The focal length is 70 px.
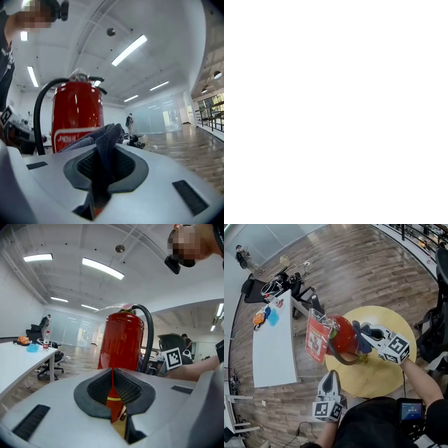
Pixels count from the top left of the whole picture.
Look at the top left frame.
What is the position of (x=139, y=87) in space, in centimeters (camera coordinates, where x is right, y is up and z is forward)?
(217.6, 194.4, 488.5)

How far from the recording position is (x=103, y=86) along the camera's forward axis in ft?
14.423

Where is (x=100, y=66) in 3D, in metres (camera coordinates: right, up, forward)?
(-0.531, 2.171, 2.767)

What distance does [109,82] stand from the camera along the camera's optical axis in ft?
13.299

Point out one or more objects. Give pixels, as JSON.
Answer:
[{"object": "dark blue woven cloth", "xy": [105, 138]}]

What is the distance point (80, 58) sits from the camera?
6.753ft

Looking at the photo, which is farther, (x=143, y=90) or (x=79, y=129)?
(x=143, y=90)

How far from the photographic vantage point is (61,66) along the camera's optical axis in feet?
6.640

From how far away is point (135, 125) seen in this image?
572.5 centimetres

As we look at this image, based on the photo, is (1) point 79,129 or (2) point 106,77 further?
(2) point 106,77

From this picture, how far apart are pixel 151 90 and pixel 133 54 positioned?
11.523 feet

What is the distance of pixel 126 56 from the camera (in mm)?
1559

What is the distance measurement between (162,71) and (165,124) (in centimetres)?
349.7

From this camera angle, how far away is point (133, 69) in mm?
3233

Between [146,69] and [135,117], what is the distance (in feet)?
13.008

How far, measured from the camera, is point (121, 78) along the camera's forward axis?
3.887 m

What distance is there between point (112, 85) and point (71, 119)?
4.773 m
